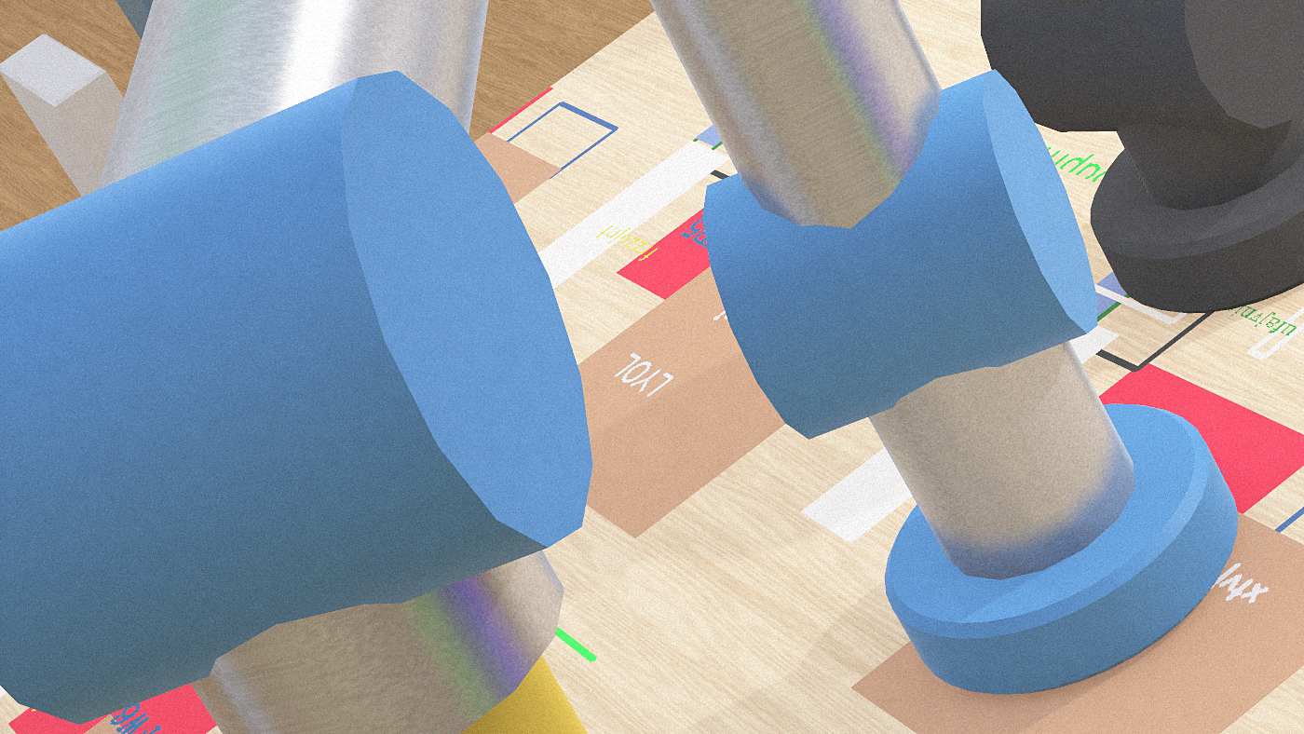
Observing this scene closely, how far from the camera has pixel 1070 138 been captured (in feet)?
5.416

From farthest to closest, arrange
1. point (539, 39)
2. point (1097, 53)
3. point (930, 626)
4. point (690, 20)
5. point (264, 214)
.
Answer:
point (539, 39)
point (1097, 53)
point (930, 626)
point (690, 20)
point (264, 214)

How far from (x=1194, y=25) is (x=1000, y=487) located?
21.4cm

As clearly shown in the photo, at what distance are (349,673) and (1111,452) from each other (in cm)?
64.7

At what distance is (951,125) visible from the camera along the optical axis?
4.109ft

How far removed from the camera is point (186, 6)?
79.6cm

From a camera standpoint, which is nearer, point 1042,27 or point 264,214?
point 264,214

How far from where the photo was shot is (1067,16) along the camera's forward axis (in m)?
1.437

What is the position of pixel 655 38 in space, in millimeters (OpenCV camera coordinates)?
(2, -175, 1966)

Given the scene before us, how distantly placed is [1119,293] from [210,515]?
2.890 feet

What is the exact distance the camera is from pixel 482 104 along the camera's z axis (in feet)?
14.355

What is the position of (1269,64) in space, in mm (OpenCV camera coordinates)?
(239, -117, 1428)

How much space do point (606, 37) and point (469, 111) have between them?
11.678ft

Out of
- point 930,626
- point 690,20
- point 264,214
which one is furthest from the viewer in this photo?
point 930,626

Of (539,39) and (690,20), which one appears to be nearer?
(690,20)

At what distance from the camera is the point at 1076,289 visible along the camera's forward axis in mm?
1282

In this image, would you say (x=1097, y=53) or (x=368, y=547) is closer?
(x=368, y=547)

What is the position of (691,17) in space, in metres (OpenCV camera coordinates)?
(0.013, -0.117, 1.234)

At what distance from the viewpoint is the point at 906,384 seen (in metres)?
1.278

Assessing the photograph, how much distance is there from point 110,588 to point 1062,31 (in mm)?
807

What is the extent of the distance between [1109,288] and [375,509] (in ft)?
2.888

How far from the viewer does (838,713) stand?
1372 mm

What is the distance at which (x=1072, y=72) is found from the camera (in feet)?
4.744
